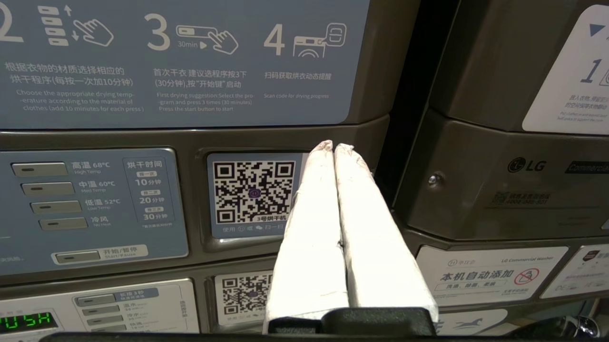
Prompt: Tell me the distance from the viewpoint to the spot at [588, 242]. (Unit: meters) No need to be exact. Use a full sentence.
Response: Seen from the camera, the spot at [588, 242] lies at a depth of 0.38m.

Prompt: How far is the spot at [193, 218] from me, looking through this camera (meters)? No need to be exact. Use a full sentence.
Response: The picture puts the spot at [193, 218] at a depth of 0.24m.

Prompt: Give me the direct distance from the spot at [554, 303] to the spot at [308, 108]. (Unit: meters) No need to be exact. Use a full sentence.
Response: From the spot at [554, 303] to the spot at [308, 108] it is 0.50m.

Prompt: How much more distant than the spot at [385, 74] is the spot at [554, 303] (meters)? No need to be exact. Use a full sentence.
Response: The difference in camera distance, the spot at [554, 303] minus the spot at [385, 74], is 0.22m.

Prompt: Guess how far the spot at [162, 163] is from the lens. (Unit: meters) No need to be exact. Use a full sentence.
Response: The distance between the lens and the spot at [162, 163] is 0.21m.

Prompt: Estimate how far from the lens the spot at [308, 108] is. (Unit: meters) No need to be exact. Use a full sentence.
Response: The range from the camera to the spot at [308, 108] is 0.22m.

